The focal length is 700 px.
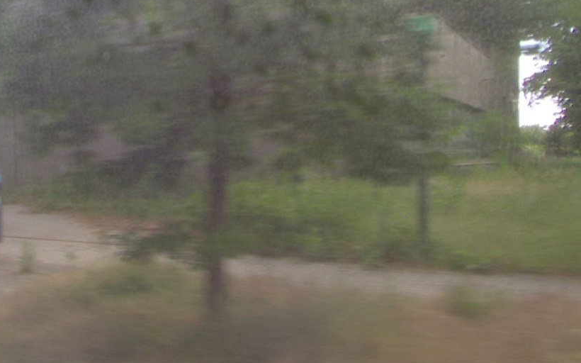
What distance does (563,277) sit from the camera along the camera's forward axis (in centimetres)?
894

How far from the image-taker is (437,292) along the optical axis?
8033mm

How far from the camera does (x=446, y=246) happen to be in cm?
982

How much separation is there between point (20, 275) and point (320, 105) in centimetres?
426

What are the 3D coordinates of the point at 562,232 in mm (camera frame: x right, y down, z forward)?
(4025, 733, 11526)

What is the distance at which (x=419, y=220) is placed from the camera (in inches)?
476

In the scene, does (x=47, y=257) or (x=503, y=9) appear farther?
(x=47, y=257)

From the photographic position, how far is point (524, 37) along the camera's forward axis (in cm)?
500

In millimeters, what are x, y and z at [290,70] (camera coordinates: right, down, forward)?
(-13, -611, 4040)

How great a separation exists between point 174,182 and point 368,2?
1.70 metres

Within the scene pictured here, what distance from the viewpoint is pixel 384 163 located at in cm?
562

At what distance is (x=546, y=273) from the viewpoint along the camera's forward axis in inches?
356

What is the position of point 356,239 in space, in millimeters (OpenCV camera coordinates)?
(888, 787, 10312)

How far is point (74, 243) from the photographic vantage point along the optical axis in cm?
1158

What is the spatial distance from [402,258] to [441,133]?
3.84m

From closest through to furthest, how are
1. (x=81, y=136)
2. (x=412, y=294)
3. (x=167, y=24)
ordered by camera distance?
(x=81, y=136) < (x=167, y=24) < (x=412, y=294)

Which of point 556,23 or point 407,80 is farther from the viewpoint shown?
point 407,80

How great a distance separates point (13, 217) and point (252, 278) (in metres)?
9.80

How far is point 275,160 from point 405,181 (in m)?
2.14

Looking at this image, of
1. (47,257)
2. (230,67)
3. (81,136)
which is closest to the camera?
(230,67)

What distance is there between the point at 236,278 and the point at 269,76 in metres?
3.14

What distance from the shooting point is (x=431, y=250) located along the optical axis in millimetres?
9893
